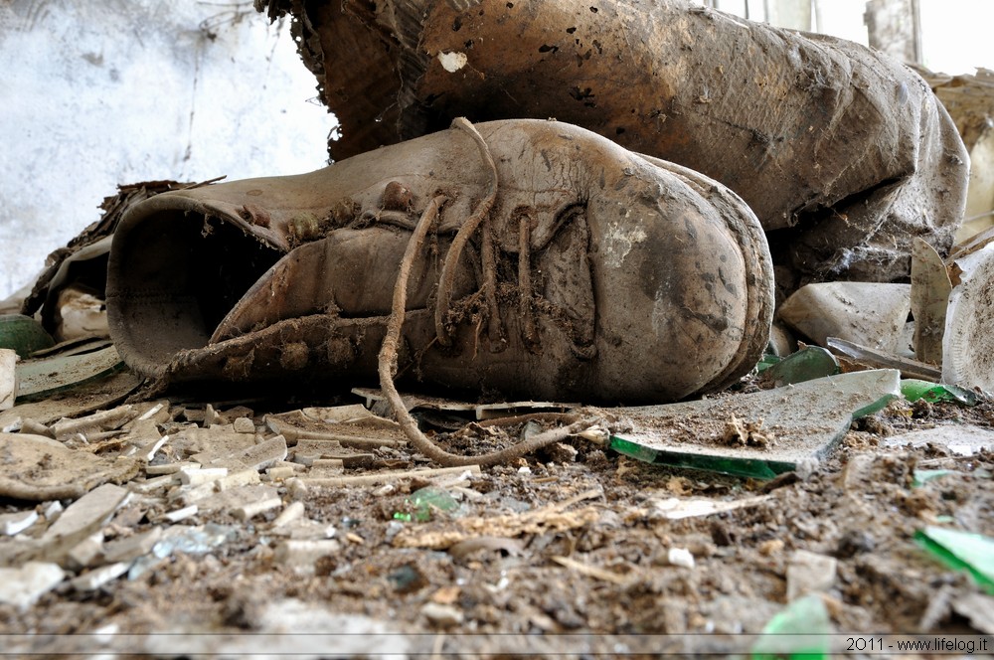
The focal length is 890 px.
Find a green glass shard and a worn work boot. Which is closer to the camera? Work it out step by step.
Green glass shard: pixel (755, 425), depth ≈ 30.9 cm
Worn work boot: pixel (480, 273), depth ≈ 36.6 cm
Compare the depths: 30.9 < 36.6
Answer: green glass shard
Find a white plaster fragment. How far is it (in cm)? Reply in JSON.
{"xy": [304, 553], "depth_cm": 23.0}
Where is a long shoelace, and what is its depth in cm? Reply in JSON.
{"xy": [443, 308], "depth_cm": 36.2}
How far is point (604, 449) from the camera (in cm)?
31.5
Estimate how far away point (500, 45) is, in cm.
42.2
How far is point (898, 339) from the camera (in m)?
0.51
